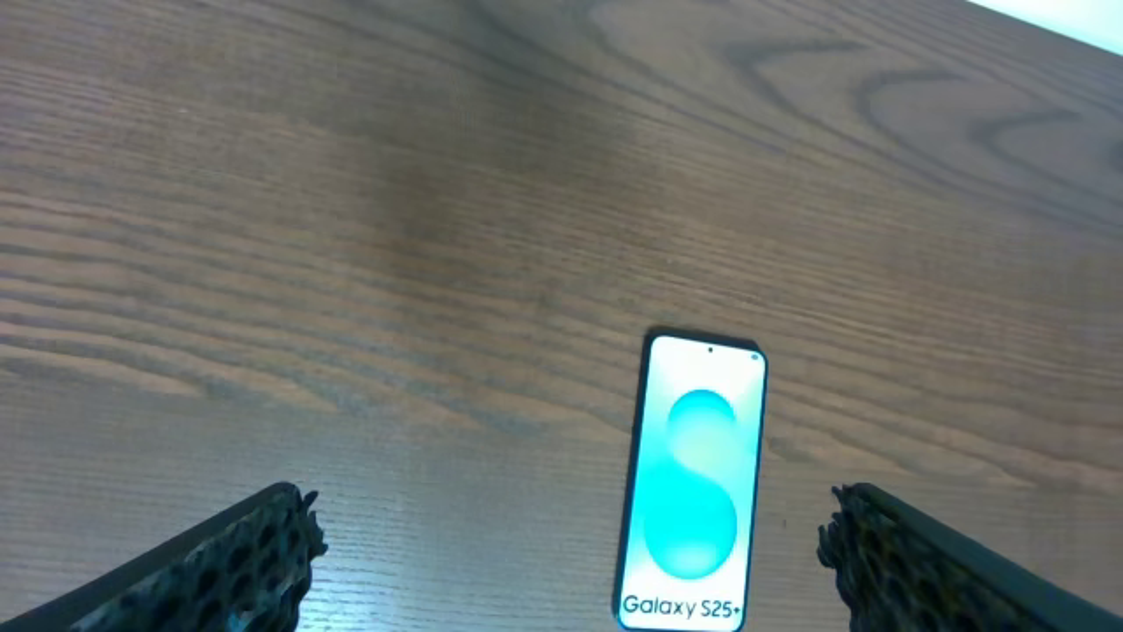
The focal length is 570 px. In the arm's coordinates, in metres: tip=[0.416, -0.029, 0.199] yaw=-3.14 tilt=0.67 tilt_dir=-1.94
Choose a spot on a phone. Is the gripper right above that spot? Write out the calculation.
Phone: at (685, 560)
Where the gripper would land: (453, 444)
Offset right in the picture ~ 0.123 m
Offset up in the picture ~ -0.061 m
Picture right, in the arm's axes = (cos(yaw), sin(yaw)) = (cos(-3.14), sin(-3.14)) = (-1.000, -0.002)
Picture up, in the arm's axes = (-sin(yaw), cos(yaw)) = (0.002, -1.000)
Move = offset right * picture right + offset up * picture up = 0.123 * (-1.000, -0.002) + (-0.061) * (0.002, -1.000) = (-0.123, 0.061) m
Goal = tip + move = (0.416, -0.029) + (-0.123, 0.061) = (0.293, 0.032) m
Distance to move = sqrt((-0.123)**2 + 0.061**2) = 0.137 m
Lined up (within 0.02 m)? 0.137 >= 0.02, so no
